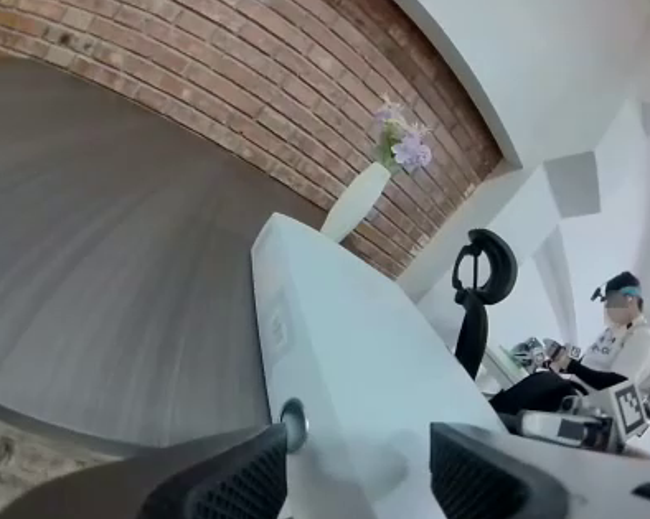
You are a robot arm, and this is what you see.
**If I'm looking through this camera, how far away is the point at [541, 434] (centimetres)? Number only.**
13.1

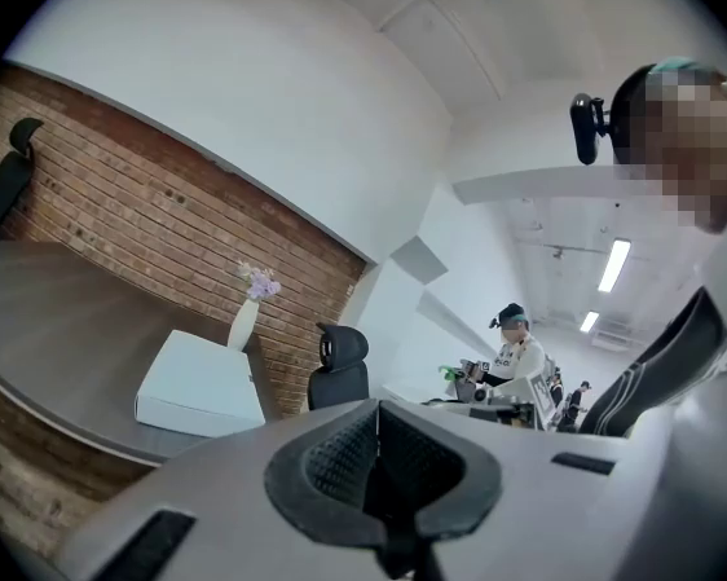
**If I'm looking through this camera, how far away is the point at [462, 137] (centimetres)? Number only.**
134.1

